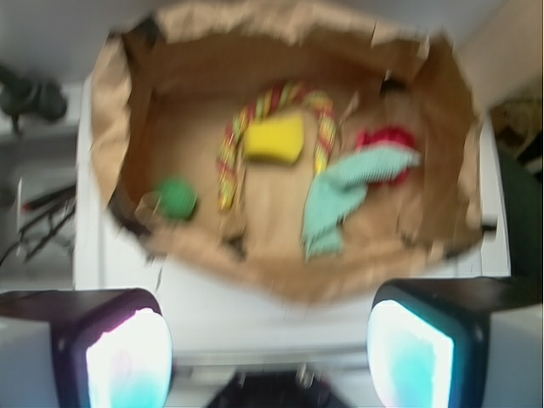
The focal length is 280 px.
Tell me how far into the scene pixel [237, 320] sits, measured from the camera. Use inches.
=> Roughly 10.9 in.
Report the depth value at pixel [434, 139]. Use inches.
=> Close to 9.8 in.
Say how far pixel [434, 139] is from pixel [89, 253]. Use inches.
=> I'd say 14.1 in.
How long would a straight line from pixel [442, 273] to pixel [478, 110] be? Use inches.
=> 6.8 in or so.
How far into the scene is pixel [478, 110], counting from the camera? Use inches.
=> Its depth is about 6.7 in.
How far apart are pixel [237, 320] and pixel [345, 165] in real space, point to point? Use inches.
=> 7.1 in or so.
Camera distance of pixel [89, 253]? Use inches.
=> Approximately 11.3 in.
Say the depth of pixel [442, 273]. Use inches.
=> Approximately 10.8 in.
